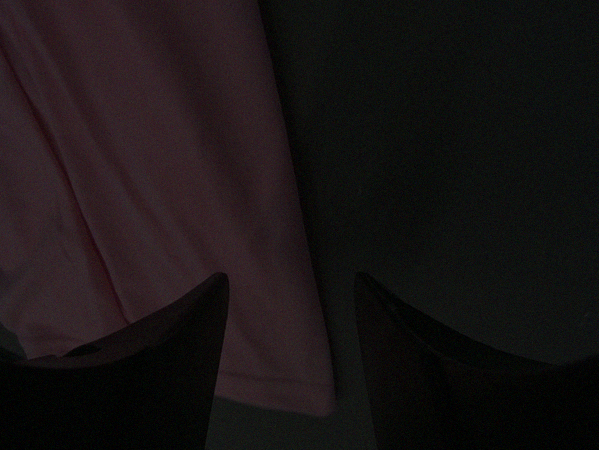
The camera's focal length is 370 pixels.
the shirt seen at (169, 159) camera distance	0.17 metres
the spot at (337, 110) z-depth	0.14 metres
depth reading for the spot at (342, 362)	0.21 metres
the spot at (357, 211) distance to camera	0.16 metres
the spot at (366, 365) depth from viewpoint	0.12 metres
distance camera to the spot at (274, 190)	0.16 metres
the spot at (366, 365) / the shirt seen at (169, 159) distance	0.12 metres
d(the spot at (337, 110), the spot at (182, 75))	0.07 metres
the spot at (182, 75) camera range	0.15 metres
